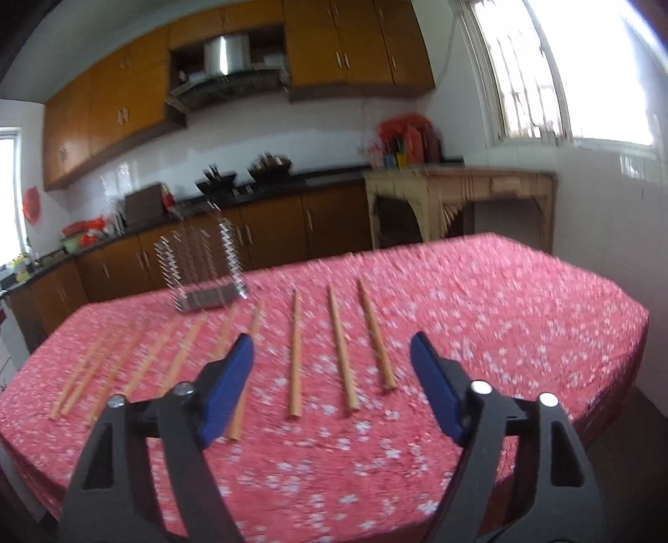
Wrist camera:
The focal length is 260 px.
which is nearer, point (412, 201) or the holder seen at (207, 267)
Answer: the holder seen at (207, 267)
which is nearer, point (281, 308) or point (307, 75)
Answer: point (281, 308)
which is nearer, point (138, 293) or point (399, 243)
Answer: point (399, 243)
Tell me the distance between the holder seen at (207, 267) and point (307, 75).
Answer: roughly 1675 millimetres
